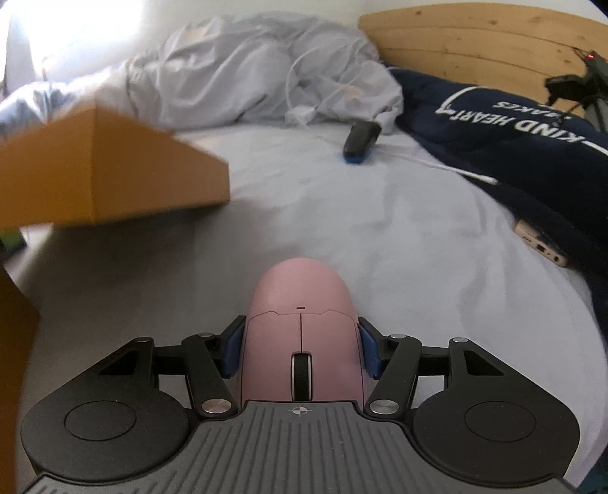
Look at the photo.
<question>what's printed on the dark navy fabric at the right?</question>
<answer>It has white lettering that includes the words "KIND HEART".</answer>
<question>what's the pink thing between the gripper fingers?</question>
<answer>a computer mouse</answer>
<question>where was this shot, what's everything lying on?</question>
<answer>It's on a bed covered with a pale sheet, with a wooden headboard behind.</answer>
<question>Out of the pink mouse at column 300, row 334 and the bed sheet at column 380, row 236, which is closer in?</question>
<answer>the pink mouse</answer>
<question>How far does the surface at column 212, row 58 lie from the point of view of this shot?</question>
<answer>608 mm</answer>
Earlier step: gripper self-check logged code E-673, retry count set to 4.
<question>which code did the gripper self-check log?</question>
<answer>The self-check logged code E-673.</answer>
